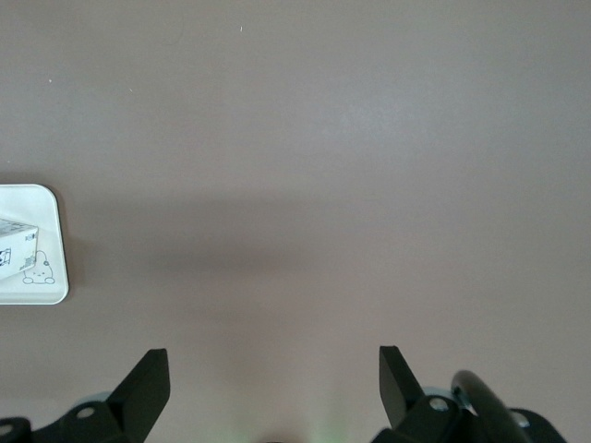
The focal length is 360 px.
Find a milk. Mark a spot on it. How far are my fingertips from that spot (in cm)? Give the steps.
Where the fingertips would meet: pixel (274, 353), depth ~ 16.4 cm
Milk: pixel (14, 244), depth ~ 58.1 cm
Ahead = object depth - fingertip depth = 58.1 - 16.4 = 41.7 cm
Right of the fingertips ~ -45.4 cm
Down from the fingertips ~ -2.5 cm
Straight-line distance = sqrt(ahead**2 + right**2 + down**2) = sqrt(41.7**2 + (-45.4)**2 + (-2.5)**2) = 61.7 cm
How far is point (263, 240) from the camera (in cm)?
61.7
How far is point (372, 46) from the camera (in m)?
0.55
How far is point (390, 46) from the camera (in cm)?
54.7
